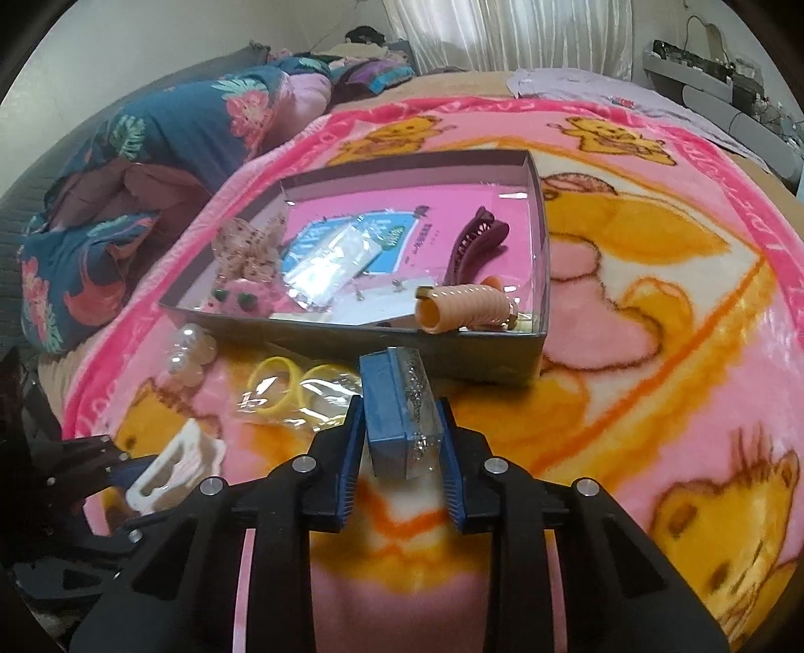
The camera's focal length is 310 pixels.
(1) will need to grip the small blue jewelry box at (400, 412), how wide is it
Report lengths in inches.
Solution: 1.0in
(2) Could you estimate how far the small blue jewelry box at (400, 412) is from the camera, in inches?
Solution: 3.9in
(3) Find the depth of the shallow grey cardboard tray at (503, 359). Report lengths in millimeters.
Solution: 127mm
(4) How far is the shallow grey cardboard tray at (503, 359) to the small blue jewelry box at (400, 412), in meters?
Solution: 0.054m
